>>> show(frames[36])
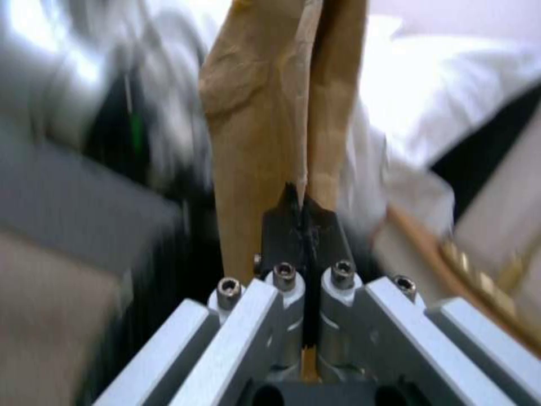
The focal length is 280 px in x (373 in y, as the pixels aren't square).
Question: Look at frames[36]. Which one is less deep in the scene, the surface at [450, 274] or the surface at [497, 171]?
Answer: Closer: the surface at [450, 274]

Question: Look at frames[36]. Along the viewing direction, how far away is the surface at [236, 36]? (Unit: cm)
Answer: Somewhere near 14.8 centimetres.

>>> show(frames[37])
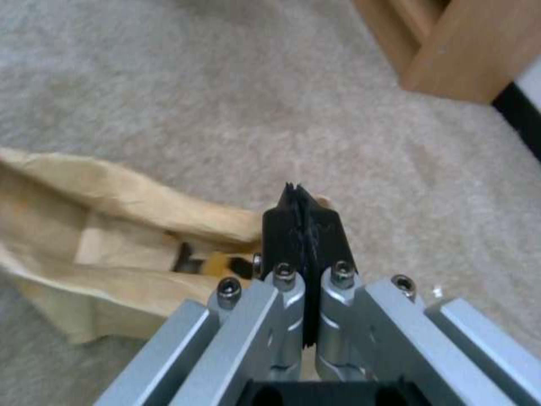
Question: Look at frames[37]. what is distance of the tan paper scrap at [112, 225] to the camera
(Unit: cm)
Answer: Around 17.4 centimetres.

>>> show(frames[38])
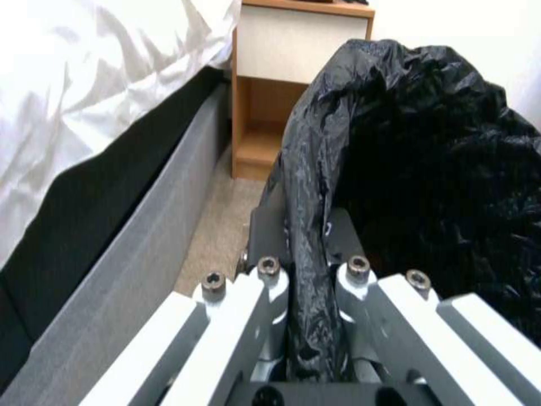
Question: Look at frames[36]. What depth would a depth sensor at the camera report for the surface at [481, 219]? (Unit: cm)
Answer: The depth is 73.4 centimetres.

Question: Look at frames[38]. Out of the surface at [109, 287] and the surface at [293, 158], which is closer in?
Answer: I'd say the surface at [293, 158].

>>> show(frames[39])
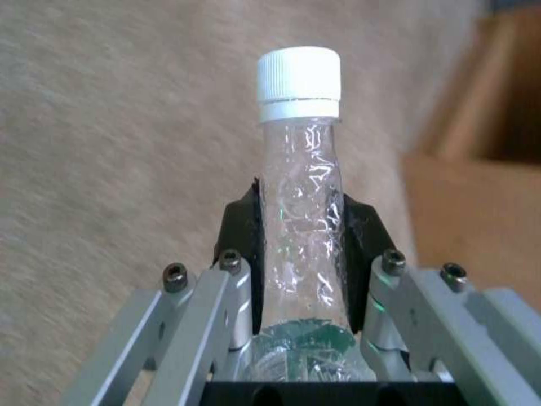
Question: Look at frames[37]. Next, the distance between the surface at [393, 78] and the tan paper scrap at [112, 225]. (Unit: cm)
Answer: About 46.5 centimetres, straight-line.

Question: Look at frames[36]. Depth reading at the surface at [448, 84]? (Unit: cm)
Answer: Around 76.3 centimetres.

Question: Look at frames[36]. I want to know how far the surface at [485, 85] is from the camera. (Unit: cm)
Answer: Estimated at 75.8 centimetres.

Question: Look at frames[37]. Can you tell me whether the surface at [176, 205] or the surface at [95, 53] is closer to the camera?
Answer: The surface at [176, 205] is nearer the lens.

